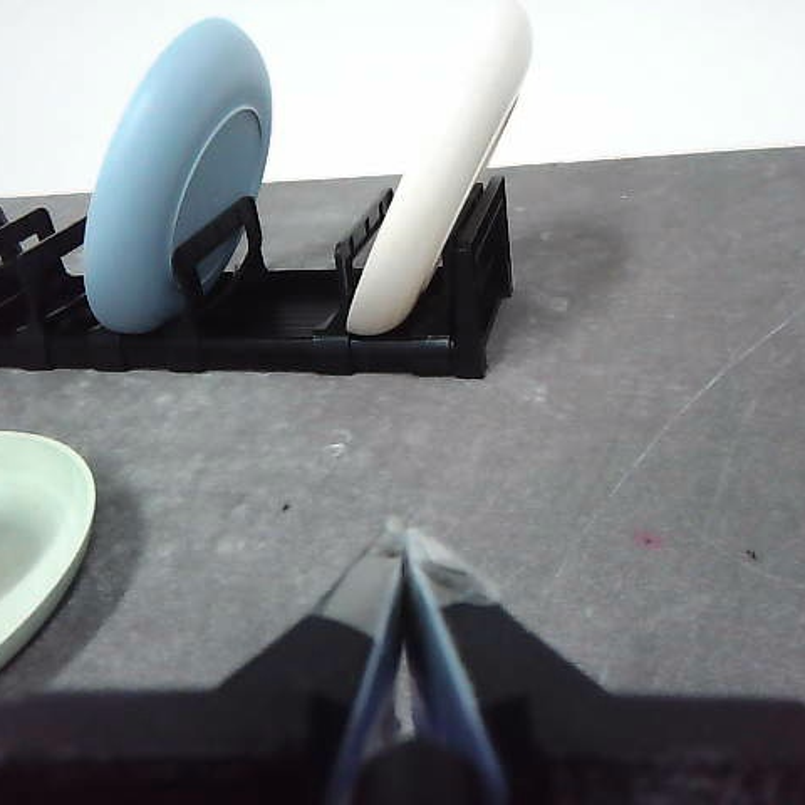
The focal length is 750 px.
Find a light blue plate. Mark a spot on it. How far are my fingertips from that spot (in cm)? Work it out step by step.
Where the fingertips would meet: at (405, 546), depth ≈ 13.4 cm
Light blue plate: at (188, 146), depth ≈ 39.3 cm
Ahead = object depth - fingertip depth = 39.3 - 13.4 = 25.9 cm
Right of the fingertips ≈ -11.2 cm
Down from the fingertips ≈ -15.7 cm
Distance = sqrt(ahead^2 + right^2 + down^2) = sqrt(25.9^2 + (-11.2)^2 + (-15.7)^2) = 32.3 cm
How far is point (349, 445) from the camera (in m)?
0.382
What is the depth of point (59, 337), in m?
0.489
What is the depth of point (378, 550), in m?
0.118
